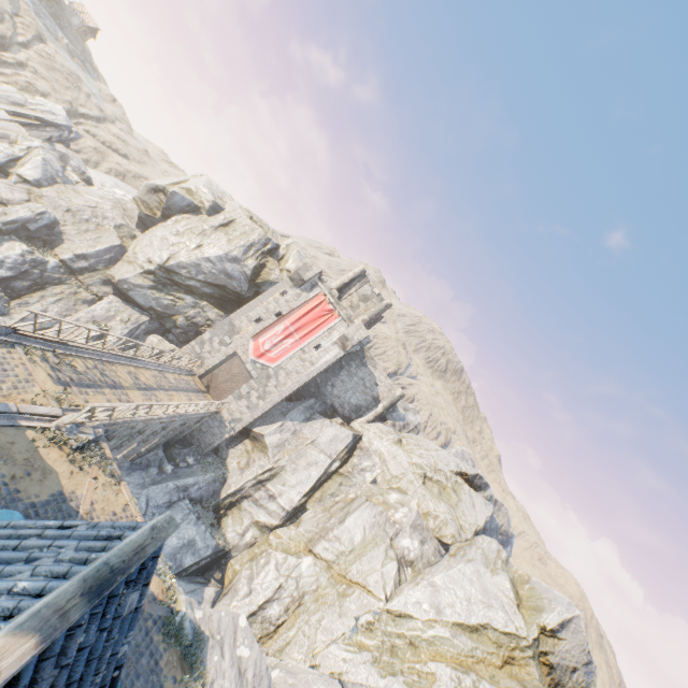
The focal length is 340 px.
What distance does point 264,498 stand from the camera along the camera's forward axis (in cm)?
2664

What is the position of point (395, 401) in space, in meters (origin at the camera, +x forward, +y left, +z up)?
(33.66, -5.00, -5.63)

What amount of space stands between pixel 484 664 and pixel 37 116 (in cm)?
5718

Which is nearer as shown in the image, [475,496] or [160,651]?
[160,651]

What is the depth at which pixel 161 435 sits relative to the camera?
24406mm

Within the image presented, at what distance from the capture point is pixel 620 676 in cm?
5612

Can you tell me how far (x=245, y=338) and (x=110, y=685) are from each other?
97.7 feet

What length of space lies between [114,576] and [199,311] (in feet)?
109

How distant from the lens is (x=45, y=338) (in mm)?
14320

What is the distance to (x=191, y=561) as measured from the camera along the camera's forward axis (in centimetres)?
2188

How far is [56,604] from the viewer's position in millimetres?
1632

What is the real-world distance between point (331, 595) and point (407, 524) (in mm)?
6713

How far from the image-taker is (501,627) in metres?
18.1

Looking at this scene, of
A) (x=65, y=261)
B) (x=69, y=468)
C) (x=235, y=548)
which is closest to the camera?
(x=69, y=468)

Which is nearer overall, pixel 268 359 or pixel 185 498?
pixel 185 498

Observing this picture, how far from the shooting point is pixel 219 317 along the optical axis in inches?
1297

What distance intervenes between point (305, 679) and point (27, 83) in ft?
212

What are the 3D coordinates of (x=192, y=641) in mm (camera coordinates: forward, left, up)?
(11023, 4840, -9525)

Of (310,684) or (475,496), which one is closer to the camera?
(310,684)

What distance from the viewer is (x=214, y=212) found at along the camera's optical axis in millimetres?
37062

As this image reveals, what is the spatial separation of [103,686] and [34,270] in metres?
35.3

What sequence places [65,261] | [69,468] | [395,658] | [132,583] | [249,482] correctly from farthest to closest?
[65,261] > [249,482] > [395,658] > [69,468] > [132,583]

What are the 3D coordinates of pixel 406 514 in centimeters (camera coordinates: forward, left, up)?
(2436, -445, -1207)
